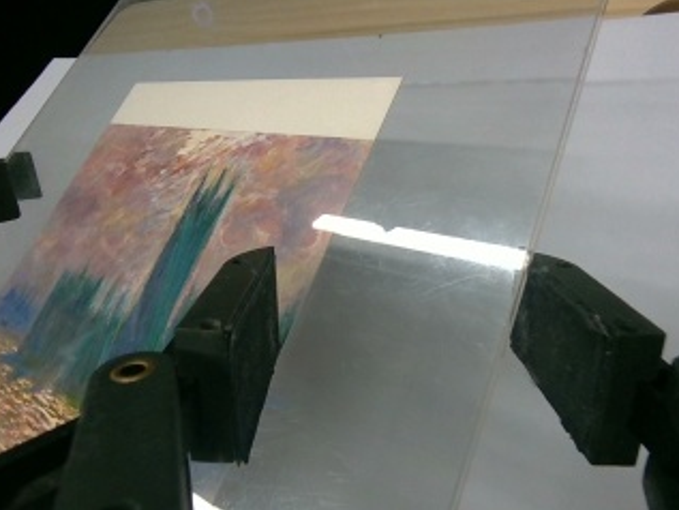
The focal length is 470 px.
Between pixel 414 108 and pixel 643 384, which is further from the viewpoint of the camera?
pixel 414 108

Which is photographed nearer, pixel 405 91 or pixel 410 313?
pixel 410 313

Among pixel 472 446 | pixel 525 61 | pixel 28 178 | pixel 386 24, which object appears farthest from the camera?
pixel 386 24

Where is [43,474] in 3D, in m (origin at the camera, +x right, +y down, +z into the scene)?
(-0.040, 0.030, 0.065)

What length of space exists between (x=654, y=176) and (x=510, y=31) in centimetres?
10.9

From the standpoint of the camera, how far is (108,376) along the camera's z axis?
6.8 centimetres

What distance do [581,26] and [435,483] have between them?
0.656 ft

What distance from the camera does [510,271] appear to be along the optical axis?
16.5 cm

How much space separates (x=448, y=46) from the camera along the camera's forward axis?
24.1 cm

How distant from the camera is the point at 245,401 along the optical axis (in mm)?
76

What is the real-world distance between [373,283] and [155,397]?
5.03 inches

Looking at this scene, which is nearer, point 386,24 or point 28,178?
point 28,178

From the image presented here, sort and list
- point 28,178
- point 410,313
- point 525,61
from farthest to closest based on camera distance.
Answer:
1. point 28,178
2. point 525,61
3. point 410,313

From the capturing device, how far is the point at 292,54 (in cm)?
30.4

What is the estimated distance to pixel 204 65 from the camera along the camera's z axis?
1.153ft

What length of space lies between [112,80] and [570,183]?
0.389m

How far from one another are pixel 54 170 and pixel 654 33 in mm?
394

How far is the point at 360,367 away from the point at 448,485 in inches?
1.89

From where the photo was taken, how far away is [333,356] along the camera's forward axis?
0.575ft

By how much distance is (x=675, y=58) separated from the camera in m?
0.175

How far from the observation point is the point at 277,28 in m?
0.348

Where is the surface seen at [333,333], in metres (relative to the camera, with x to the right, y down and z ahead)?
(-0.002, 0.030, 0.180)

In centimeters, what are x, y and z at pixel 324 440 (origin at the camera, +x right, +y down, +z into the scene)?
(-0.5, 6.4, 16.1)
